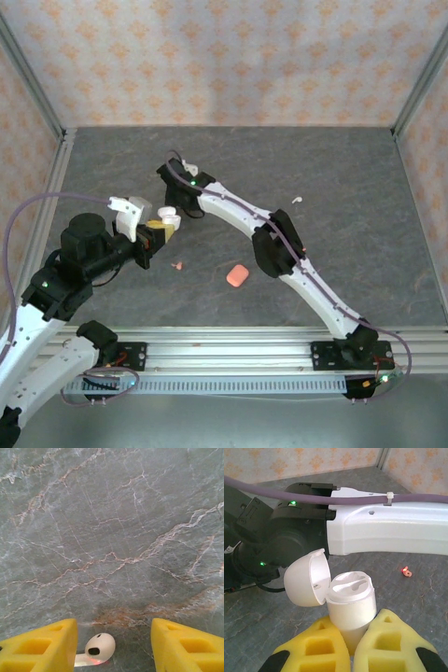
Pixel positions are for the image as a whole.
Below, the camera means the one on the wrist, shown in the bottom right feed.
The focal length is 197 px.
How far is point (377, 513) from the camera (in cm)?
19.2
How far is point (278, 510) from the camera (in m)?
0.192
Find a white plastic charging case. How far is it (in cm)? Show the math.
Position in the image: (351, 599)
Edges: (297, 560), (369, 623)
Span in the image = √((369 - 297)² + (623 - 560)²) = 96 px
Real span ≈ 3.8 cm
Depth = focal length · real span / span in the image = 197 · 3.8 / 96 = 7.8 cm
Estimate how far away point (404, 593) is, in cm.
46.3
